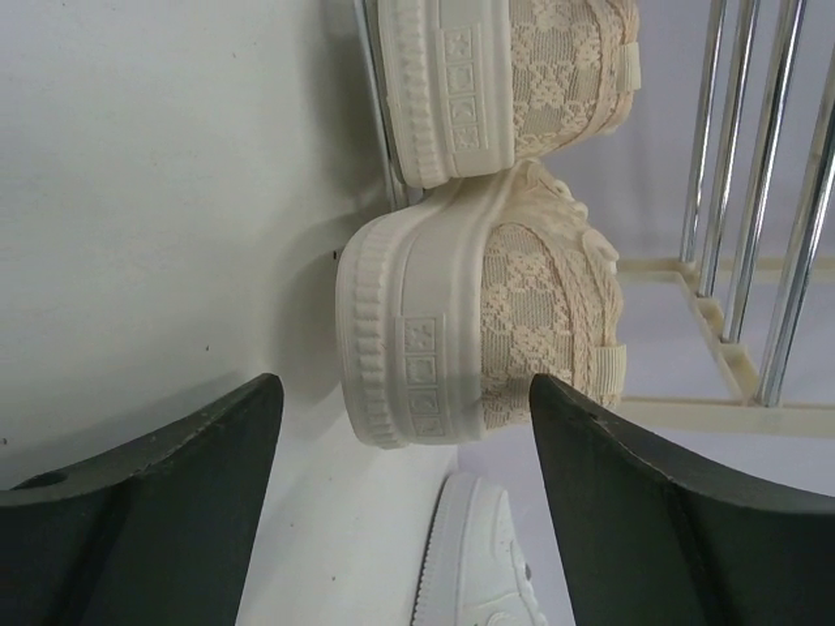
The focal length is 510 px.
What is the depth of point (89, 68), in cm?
10.0
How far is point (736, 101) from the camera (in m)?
0.280
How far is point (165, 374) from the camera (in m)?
0.122
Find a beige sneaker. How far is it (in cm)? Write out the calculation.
Position in the image: (476, 290)
Opposite edges: (339, 342), (613, 271)
Apparent size = √((613 − 339)² + (342 − 271)²) = 283 px
Real size ≈ 8.9 cm
Depth = focal length × real size ÷ apparent size = 510 × 8.9 ÷ 283 = 16.0 cm
